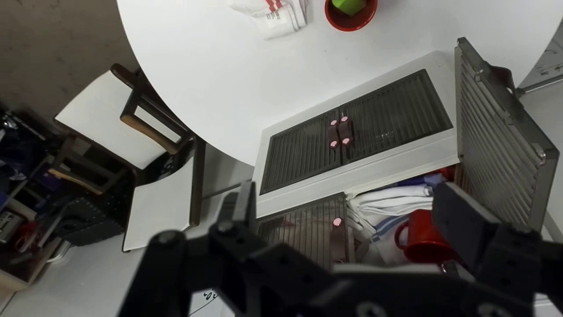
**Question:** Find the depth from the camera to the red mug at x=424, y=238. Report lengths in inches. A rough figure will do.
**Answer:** around 20 in

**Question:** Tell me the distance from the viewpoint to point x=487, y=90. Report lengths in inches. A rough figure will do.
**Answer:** around 13 in

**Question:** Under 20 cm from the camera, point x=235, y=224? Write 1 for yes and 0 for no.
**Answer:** 1

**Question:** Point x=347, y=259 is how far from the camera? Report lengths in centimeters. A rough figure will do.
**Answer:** around 49 cm

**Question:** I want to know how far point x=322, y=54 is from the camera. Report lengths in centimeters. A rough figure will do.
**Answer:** around 79 cm

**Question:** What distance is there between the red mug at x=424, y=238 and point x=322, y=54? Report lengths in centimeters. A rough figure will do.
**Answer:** around 49 cm

